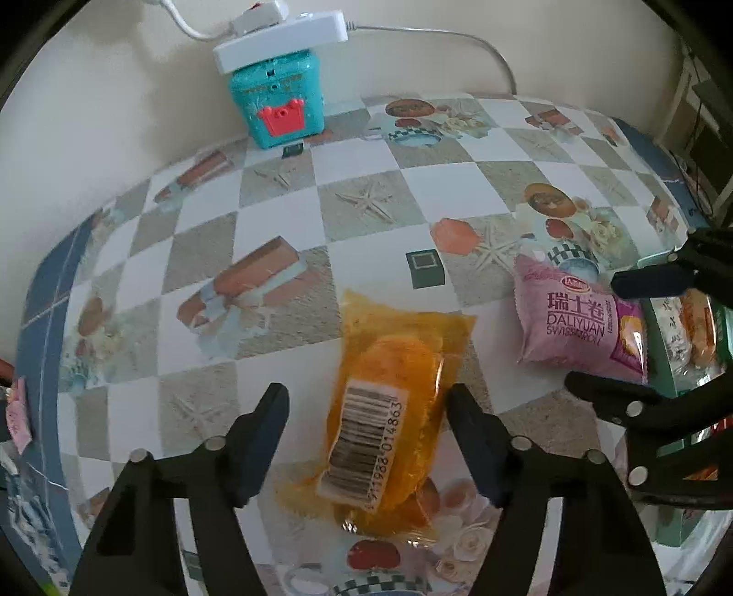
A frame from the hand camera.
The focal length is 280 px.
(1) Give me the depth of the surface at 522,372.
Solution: about 13.7 cm
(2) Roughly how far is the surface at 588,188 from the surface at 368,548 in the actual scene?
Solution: about 33.5 cm
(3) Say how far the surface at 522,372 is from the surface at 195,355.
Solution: about 19.7 cm
